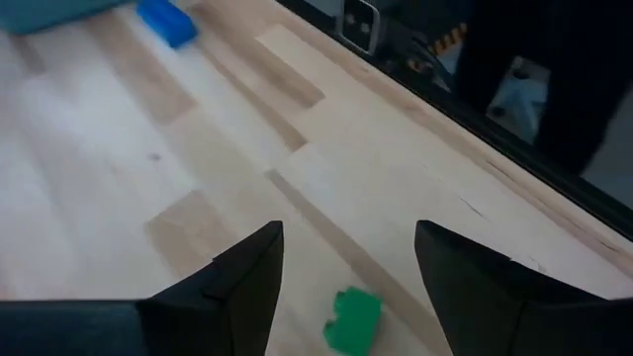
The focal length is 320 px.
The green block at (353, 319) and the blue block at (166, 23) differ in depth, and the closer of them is the green block.
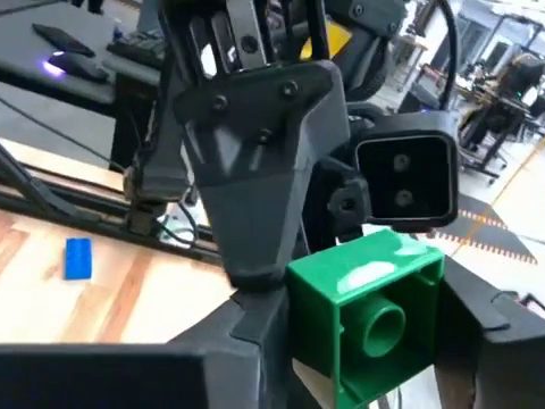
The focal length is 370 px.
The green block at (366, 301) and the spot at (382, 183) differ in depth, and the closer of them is the green block at (366, 301).
